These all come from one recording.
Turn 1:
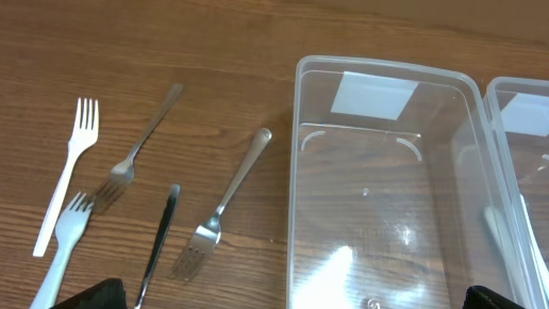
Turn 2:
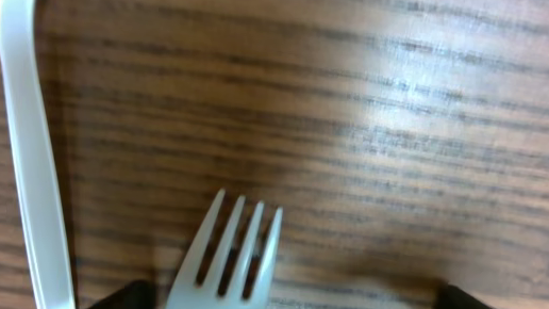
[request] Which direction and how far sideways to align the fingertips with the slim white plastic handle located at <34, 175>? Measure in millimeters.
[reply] left 68
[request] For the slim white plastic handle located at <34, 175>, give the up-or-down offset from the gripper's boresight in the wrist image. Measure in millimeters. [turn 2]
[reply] up 32
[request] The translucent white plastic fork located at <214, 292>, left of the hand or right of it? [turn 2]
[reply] left
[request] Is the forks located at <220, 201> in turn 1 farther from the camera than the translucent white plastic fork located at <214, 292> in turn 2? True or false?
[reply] True
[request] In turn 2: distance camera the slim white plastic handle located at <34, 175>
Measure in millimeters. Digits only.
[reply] 90
